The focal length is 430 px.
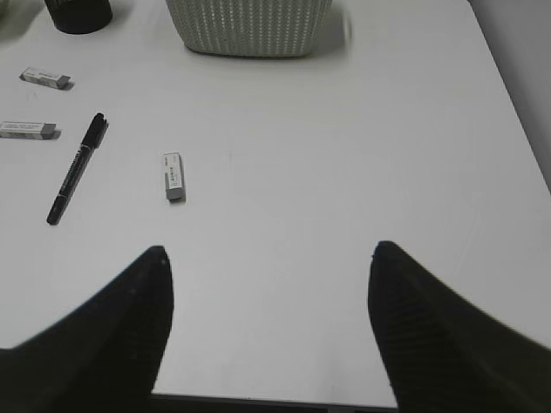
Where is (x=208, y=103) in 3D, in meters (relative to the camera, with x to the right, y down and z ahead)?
(-0.076, -0.118, 0.486)

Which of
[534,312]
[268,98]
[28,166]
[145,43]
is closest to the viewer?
[534,312]

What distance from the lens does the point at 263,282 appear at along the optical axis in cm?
36.1

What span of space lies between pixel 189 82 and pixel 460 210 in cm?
33.1

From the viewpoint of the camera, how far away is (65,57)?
20.62 inches

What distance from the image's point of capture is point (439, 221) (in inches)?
15.72

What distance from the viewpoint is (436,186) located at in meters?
0.424

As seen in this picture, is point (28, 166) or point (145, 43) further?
point (145, 43)

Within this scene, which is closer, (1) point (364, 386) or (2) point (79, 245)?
(1) point (364, 386)

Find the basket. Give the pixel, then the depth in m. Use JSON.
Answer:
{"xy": [250, 23], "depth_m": 0.487}

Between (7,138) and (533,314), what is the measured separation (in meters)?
0.520

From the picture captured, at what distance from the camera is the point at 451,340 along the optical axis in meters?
0.076

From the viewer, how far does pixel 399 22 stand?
23.07 inches

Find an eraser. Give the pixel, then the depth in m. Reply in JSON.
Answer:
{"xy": [173, 176], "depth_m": 0.411}

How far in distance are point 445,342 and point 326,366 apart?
26.4 cm

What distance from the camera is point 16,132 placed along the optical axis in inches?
17.37

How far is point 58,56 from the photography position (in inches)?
20.69

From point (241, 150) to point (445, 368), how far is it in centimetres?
38.4

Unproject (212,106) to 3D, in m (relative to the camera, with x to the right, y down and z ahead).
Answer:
(-0.072, -0.113, 0.483)
